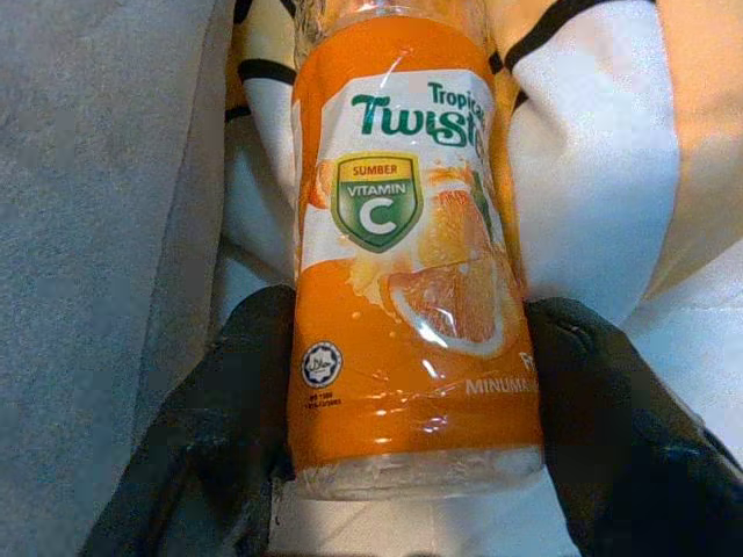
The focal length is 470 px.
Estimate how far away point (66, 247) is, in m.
0.09
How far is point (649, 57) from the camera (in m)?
0.09
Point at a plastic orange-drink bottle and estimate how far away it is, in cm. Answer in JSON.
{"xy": [413, 397], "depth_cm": 7.4}
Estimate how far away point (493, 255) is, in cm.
8.7
